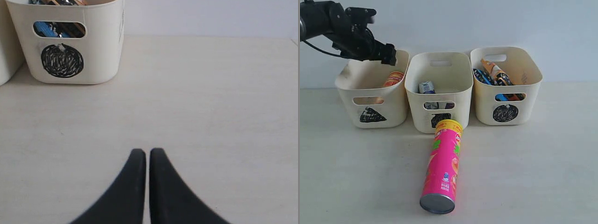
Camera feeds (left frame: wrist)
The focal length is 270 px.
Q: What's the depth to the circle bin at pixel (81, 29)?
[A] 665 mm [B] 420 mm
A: B
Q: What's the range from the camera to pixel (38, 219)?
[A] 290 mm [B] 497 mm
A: A
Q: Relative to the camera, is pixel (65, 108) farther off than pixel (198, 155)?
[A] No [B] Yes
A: B
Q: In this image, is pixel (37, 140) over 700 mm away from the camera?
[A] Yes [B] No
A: B
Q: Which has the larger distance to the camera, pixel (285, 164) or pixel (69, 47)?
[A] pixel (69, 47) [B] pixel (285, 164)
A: A
